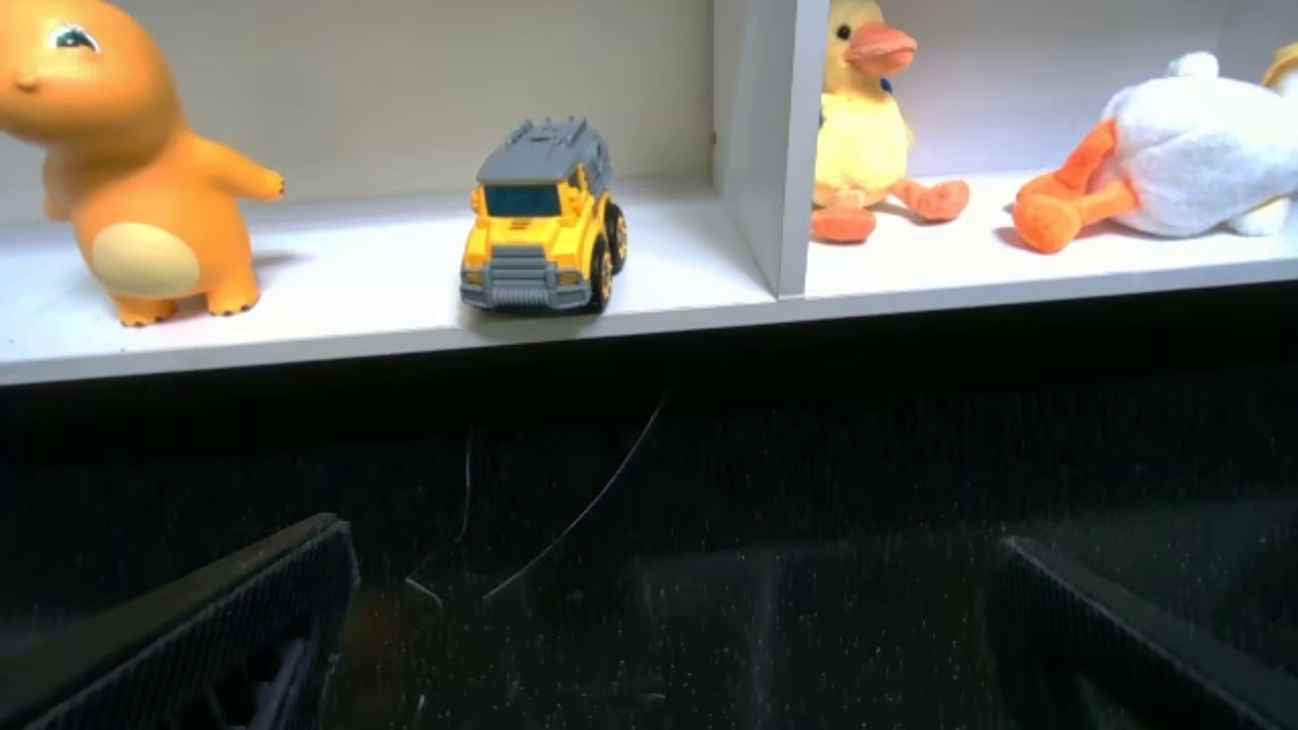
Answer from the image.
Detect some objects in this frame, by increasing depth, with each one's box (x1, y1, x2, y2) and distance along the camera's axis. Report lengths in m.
yellow toy truck: [460, 118, 627, 312]; 0.269 m
orange dinosaur toy: [0, 0, 284, 326]; 0.282 m
white plush toy: [1014, 45, 1298, 253]; 0.300 m
yellow duck plush: [811, 0, 969, 243]; 0.346 m

